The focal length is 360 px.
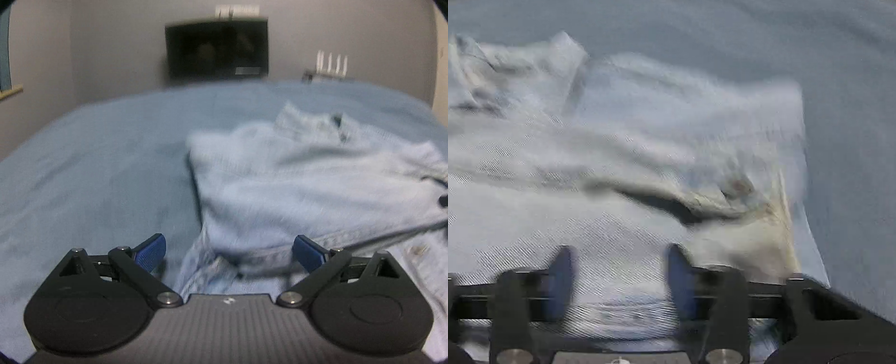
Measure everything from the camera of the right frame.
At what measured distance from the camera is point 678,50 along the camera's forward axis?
1.333 ft

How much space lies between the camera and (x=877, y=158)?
256 millimetres

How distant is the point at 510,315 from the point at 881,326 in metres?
0.082

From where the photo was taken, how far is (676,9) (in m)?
0.520

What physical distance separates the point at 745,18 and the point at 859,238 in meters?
0.395

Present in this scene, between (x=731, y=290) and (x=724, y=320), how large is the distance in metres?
0.015

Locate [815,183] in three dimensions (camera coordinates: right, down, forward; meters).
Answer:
(0.103, 0.002, 0.239)

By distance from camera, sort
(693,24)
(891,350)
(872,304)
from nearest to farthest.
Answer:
(891,350)
(872,304)
(693,24)

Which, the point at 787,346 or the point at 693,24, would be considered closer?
the point at 787,346

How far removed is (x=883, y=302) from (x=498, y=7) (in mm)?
748

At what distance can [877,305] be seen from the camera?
0.572 ft

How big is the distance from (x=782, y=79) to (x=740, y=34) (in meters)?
0.129

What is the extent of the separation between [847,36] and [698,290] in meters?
0.503

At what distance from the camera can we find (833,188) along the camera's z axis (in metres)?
0.235

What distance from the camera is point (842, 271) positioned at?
0.192 meters

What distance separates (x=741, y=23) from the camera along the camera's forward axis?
0.475m

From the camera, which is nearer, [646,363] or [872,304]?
[646,363]

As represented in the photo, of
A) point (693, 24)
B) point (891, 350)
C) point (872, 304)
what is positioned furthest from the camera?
point (693, 24)

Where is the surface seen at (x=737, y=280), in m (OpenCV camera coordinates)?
(0.018, 0.027, 0.093)

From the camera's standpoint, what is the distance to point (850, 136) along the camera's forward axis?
0.278m

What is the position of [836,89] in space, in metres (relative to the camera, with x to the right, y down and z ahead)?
(0.179, -0.096, 0.343)

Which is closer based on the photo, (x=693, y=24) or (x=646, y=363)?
(x=646, y=363)

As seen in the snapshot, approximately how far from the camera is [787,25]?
473 mm
